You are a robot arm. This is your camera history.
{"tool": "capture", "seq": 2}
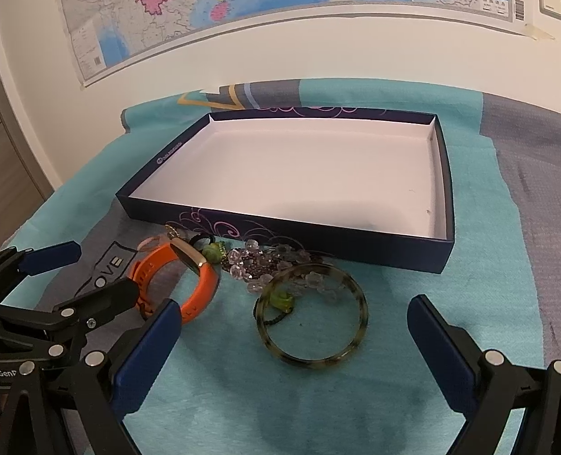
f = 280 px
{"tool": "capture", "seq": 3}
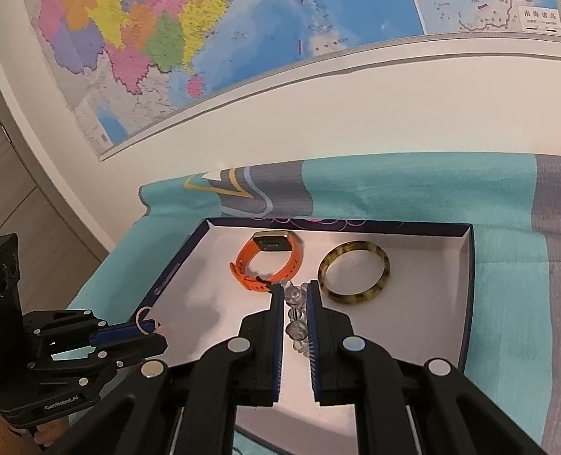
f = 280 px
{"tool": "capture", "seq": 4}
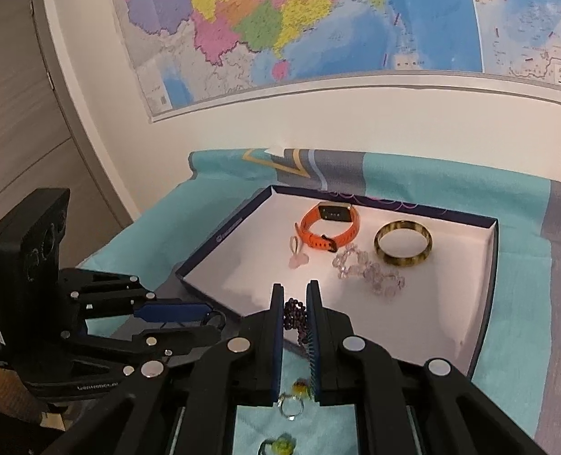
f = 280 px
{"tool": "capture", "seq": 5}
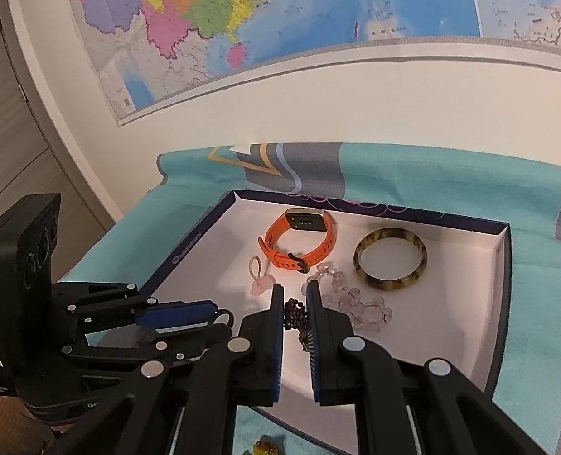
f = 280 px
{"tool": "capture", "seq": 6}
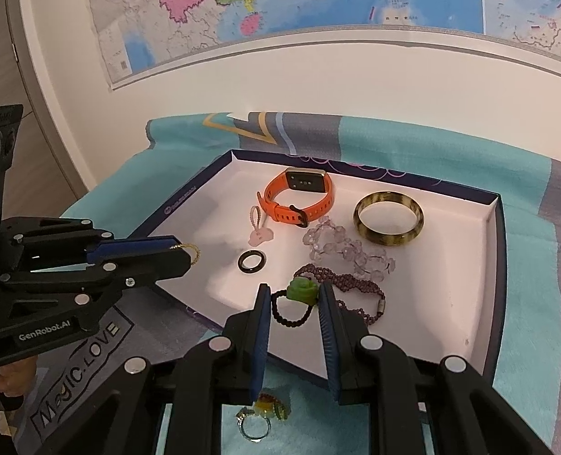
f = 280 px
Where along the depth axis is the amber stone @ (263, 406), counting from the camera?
130 millimetres
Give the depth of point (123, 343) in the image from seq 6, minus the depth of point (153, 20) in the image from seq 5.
-125 millimetres
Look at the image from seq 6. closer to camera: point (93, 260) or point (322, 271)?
point (93, 260)
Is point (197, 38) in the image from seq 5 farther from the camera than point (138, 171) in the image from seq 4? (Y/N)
N
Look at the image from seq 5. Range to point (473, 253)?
187 millimetres
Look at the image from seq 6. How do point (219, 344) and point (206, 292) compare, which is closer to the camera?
point (219, 344)
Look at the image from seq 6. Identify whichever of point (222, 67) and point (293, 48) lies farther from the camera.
point (222, 67)
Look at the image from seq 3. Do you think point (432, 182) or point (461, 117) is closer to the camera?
point (461, 117)
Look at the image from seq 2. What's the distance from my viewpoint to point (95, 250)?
242 millimetres
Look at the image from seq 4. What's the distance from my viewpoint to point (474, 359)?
133 millimetres
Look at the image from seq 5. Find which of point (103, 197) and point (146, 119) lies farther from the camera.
point (103, 197)
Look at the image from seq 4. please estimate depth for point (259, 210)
379 millimetres
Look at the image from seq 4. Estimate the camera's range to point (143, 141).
825 millimetres
